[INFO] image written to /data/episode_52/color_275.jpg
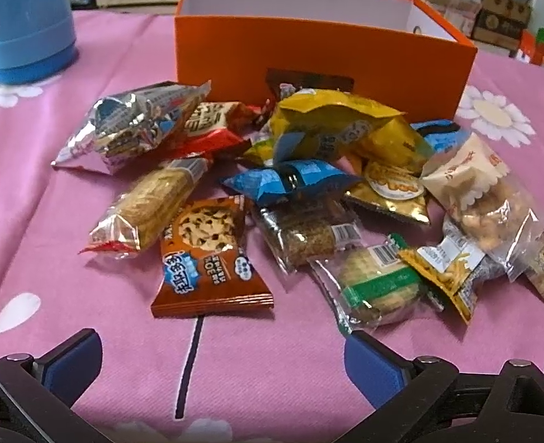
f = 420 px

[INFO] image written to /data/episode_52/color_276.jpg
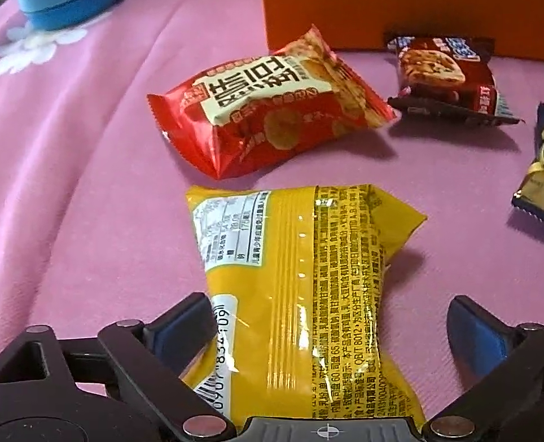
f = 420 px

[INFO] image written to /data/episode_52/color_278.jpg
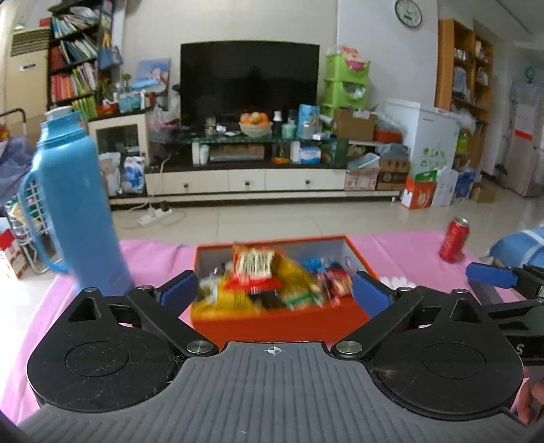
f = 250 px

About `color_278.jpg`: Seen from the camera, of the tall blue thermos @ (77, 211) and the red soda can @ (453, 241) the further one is the red soda can.
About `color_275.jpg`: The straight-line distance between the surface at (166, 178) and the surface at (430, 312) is 19 cm.
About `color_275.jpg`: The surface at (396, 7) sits 47 cm from the camera.
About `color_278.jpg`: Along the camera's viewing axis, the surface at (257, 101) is 165 cm out.
